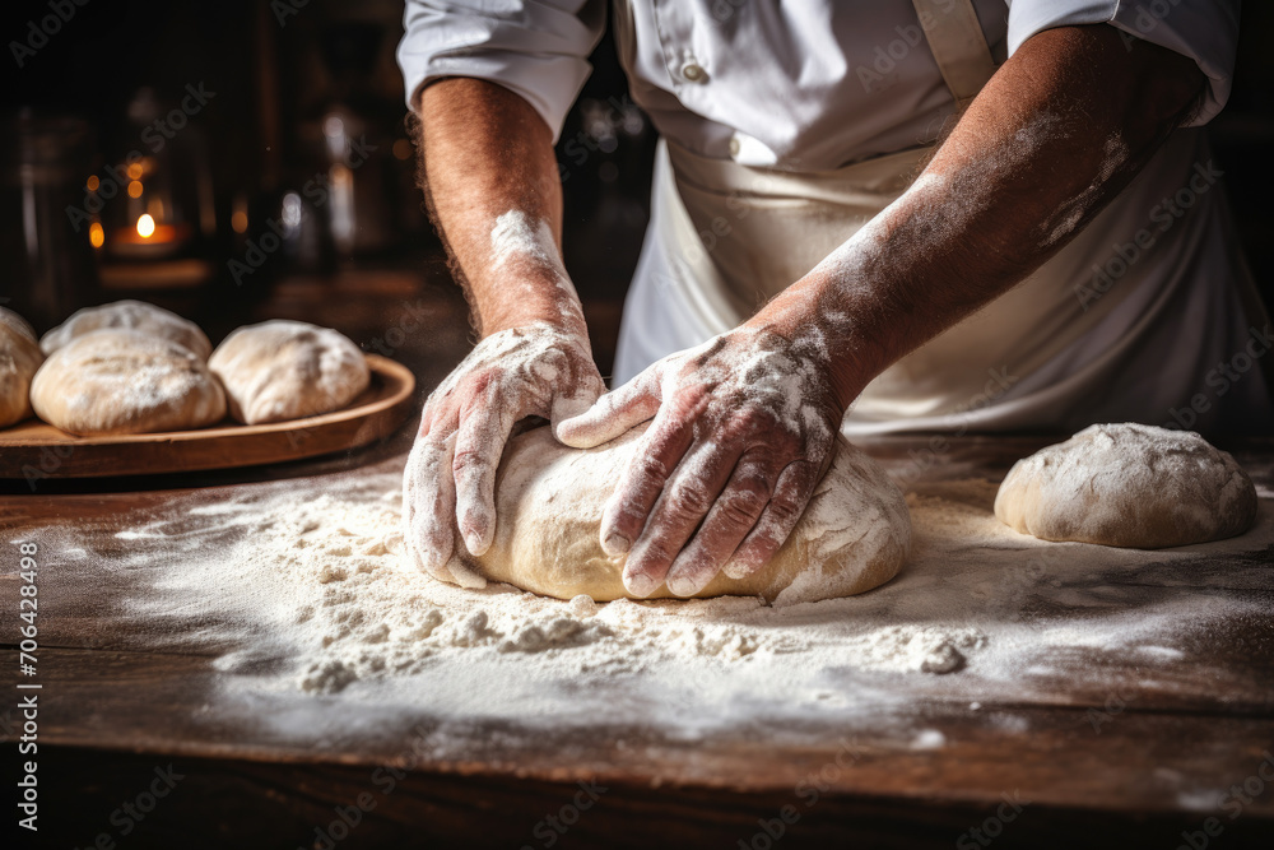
[request] Tell me the distance from the viewpoint to the dough piece on tray seen at (125, 385).
[reply] 35.4 inches.
[request] Need to know the nearer one: point (666, 21) or the dough ball on table seen at (587, 479).
[reply] The dough ball on table seen at (587, 479).
[request] What's the z-distance of point (651, 394) from the camera?
[reply] 26.1 inches.
[request] Find the depth of point (455, 574).
[reply] 26.1 inches.
[request] how far away is point (680, 510) from the camera in this shot
[reply] 24.4 inches.
[request] How far apart, point to point, are the dough ball on table seen at (587, 479) and the dough piece on tray seen at (125, 385)?
[reply] 16.5 inches.
